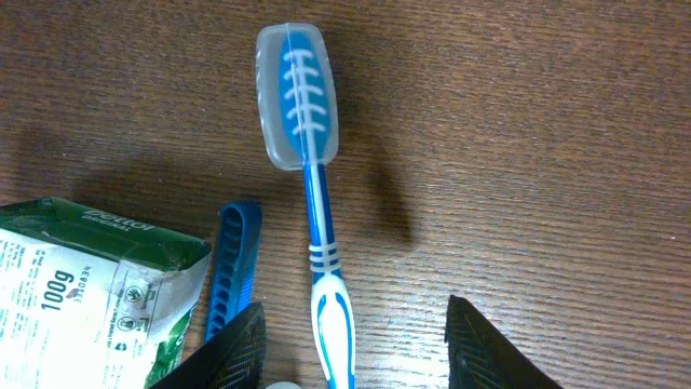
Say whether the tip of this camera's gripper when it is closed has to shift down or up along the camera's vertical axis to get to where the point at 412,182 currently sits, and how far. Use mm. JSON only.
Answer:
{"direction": "up", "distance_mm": 39}

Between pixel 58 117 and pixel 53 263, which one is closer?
pixel 53 263

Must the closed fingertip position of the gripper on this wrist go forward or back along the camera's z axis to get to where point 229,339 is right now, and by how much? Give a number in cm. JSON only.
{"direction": "back", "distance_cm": 2.3}

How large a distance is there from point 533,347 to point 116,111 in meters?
0.163

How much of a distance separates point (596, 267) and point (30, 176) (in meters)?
0.194

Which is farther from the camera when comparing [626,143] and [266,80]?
[626,143]

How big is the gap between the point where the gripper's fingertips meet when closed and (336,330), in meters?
0.015

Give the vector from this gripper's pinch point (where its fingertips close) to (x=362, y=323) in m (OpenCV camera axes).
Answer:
(0.007, 0.011, 0.028)

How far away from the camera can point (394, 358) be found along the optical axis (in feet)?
0.409

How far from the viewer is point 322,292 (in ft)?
0.341

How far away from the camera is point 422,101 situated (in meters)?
0.111

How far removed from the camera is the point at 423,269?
11.9 cm

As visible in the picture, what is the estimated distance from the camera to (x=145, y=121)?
113mm

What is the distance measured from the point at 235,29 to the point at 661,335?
7.00 inches

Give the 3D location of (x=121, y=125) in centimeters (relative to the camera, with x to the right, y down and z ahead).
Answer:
(-7.2, -2.2, 11.3)

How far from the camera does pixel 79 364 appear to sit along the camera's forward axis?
9.3cm

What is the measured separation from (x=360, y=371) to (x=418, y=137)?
0.278ft

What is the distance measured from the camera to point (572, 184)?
11.5 centimetres

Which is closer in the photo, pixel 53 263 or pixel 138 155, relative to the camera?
pixel 53 263

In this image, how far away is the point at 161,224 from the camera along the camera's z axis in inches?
4.62

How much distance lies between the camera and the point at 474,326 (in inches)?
3.00

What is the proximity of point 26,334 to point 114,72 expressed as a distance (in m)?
0.079

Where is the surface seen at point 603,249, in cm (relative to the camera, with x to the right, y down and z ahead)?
(8.8, 1.9, 11.8)

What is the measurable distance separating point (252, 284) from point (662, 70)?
14.7cm

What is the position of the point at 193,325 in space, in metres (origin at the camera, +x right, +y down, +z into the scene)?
(-0.053, 0.047, 0.123)
